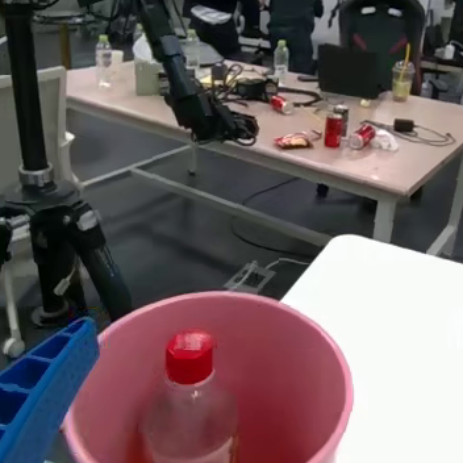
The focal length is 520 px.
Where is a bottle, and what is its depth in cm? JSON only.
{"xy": [191, 424], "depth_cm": 33.6}
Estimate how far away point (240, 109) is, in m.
1.986
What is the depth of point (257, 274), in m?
2.274
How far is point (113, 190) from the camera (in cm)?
307.0
